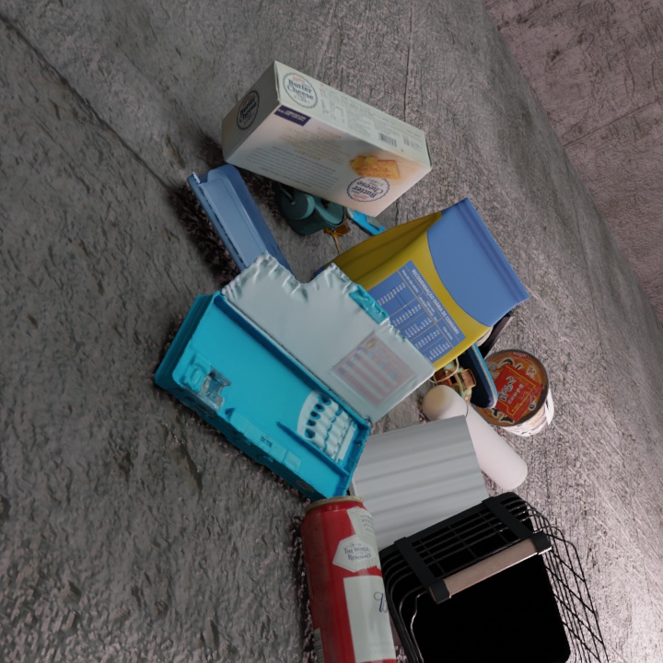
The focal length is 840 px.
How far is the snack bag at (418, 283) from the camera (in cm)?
97.1
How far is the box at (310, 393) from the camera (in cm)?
76.8
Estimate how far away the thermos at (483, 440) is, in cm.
117.0
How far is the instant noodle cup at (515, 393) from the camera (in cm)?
131.8
